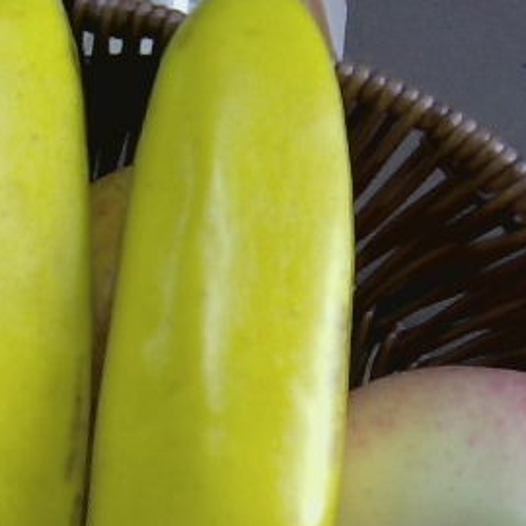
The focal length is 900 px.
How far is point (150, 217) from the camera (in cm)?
14.2
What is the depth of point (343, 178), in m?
0.144
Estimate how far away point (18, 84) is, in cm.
14.5
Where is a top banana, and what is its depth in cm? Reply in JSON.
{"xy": [225, 388], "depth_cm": 13.3}
